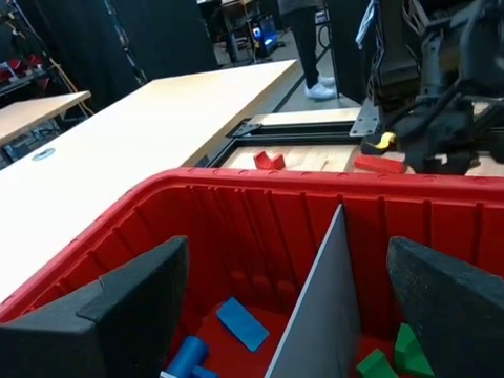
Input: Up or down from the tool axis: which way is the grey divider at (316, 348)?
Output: down
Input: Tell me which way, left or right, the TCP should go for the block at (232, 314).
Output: left
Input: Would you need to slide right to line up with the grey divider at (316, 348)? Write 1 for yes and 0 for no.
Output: 1
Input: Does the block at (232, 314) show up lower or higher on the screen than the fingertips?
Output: lower
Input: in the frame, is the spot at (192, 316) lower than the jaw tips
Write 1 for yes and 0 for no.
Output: 1
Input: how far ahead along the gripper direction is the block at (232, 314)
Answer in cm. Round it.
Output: 24
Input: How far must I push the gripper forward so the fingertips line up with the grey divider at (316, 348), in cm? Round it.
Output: 9
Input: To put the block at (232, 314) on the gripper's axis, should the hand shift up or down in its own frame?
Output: down
